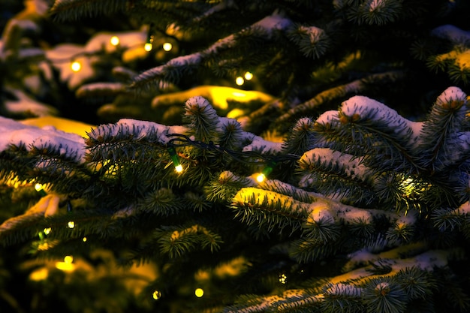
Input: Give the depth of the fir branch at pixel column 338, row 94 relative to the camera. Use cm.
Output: Around 135.8 cm.
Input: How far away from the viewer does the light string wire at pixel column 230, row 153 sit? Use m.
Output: Looks like 1.099 m.
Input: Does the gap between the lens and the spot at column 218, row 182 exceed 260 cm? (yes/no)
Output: No.
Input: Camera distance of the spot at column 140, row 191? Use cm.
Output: 123.6 cm from the camera.
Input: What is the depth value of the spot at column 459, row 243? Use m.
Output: 1.148 m from the camera.
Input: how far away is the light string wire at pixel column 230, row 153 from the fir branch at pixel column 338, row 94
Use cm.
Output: Close to 34.8 cm.
